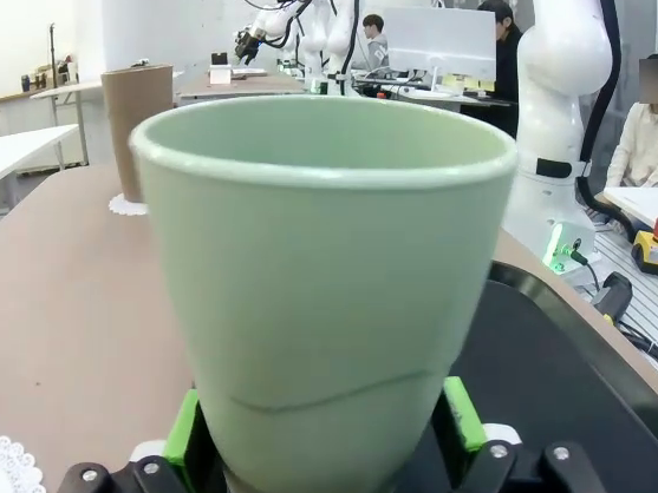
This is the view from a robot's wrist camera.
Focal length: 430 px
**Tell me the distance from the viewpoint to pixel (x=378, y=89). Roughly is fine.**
Approx. 229 centimetres

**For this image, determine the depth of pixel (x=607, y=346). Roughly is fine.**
Approx. 24 centimetres

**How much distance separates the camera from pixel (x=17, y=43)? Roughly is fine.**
Approx. 361 centimetres

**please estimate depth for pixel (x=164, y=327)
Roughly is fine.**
Approx. 27 centimetres

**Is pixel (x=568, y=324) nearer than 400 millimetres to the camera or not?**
Yep

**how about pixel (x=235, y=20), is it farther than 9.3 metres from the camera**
Nope

